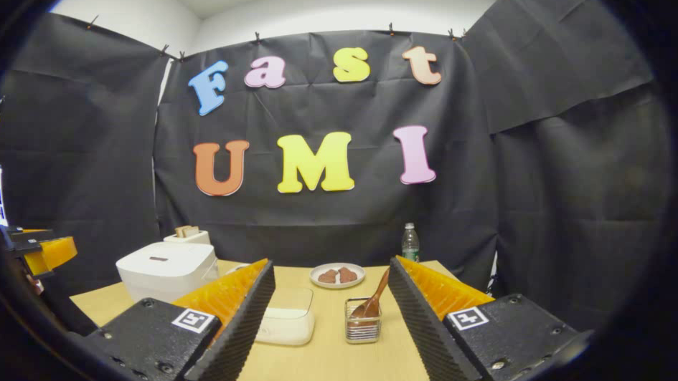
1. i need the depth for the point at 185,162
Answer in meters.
Approximately 1.007 meters
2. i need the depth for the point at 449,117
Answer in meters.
Approximately 1.002 meters
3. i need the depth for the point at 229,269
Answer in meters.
Approximately 0.836 meters
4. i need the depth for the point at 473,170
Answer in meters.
Approximately 0.978 meters
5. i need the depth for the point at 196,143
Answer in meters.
Approximately 1.018 meters
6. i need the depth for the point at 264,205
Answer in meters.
Approximately 1.024 meters
